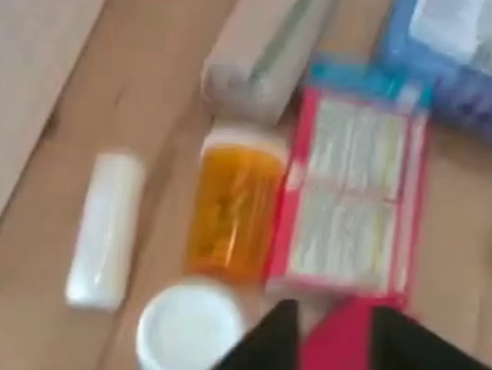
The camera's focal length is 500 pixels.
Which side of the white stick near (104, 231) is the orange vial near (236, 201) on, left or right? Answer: right
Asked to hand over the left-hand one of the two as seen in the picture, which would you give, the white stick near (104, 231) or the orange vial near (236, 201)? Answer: the white stick
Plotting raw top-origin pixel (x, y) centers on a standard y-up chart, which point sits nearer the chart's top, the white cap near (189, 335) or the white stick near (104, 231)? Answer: the white cap
